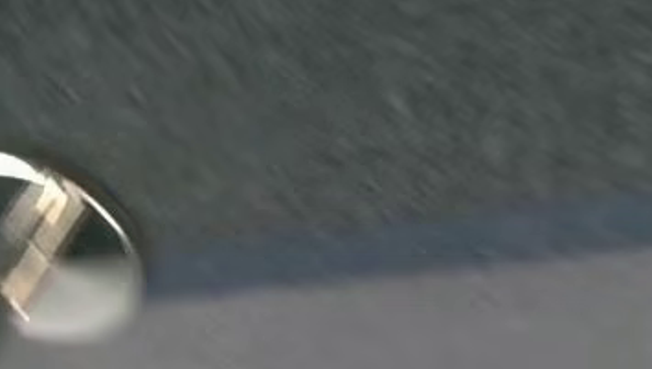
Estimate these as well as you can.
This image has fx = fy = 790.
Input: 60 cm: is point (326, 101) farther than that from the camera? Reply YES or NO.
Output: YES
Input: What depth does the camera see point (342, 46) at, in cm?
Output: 103 cm
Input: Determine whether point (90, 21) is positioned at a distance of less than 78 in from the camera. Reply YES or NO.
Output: YES
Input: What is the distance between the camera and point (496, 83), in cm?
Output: 103 cm
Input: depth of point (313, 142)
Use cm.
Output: 113 cm
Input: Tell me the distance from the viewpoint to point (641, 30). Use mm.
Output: 956 mm
